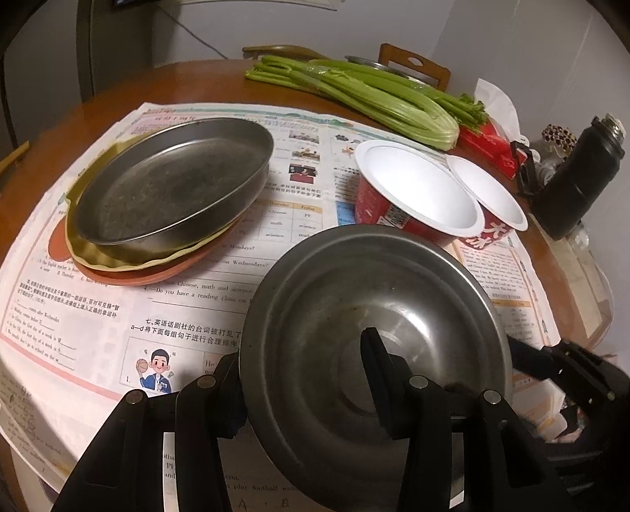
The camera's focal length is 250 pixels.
the surface at (253, 158) depth (from camera) (meters) ... 0.160
the surface at (389, 89) / the surface at (456, 181) distance (meters) ... 0.255
sensor-to-surface at (301, 264) distance (meters) ... 0.114
the surface at (105, 302) distance from lens (meters) ... 0.114
the surface at (356, 298) camera range (meters) ... 0.141
depth margin the surface at (456, 181) over the surface at (137, 379) (meters) ... 0.090
lens-to-surface at (389, 89) distance (meters) ... 0.335
